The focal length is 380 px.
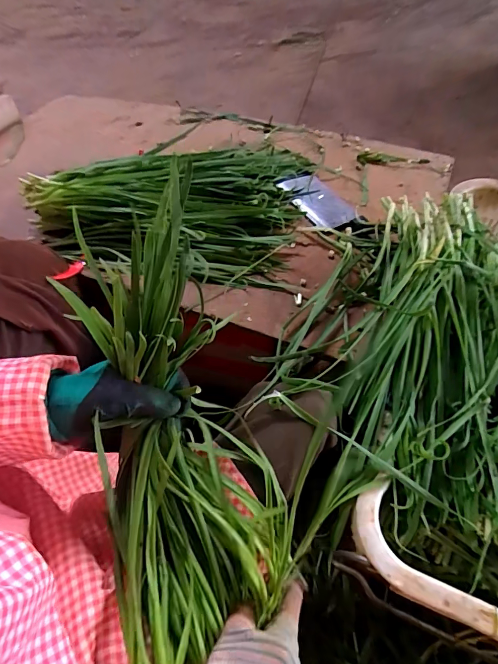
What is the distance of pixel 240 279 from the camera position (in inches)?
22.22

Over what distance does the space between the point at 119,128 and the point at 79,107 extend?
0.419ft

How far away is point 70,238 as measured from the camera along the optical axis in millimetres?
629

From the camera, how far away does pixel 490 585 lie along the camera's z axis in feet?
1.359

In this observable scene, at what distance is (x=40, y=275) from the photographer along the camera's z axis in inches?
20.59

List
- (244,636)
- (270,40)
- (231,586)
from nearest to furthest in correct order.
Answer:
(244,636)
(231,586)
(270,40)

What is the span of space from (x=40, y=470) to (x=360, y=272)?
496mm

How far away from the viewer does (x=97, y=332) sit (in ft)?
1.002

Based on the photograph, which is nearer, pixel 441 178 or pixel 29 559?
pixel 29 559

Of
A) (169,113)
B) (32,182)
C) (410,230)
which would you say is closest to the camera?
(410,230)

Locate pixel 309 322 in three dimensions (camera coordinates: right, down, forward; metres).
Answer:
(0.081, -0.011, 0.513)

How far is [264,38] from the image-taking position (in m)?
2.107

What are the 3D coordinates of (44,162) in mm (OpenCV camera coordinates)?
(-402, -330, 798)

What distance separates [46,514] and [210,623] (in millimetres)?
180

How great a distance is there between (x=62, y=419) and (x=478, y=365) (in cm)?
45.2

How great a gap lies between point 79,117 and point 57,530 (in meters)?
0.889

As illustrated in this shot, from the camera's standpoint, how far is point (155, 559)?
297 mm

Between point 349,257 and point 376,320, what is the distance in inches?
5.62

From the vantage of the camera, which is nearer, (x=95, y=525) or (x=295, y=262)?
(x=95, y=525)

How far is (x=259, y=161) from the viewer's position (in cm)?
69.8

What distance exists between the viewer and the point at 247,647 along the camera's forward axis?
0.924ft

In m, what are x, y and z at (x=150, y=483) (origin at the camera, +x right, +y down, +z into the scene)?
(-0.082, 0.127, 0.312)

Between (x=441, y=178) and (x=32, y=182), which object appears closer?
(x=32, y=182)
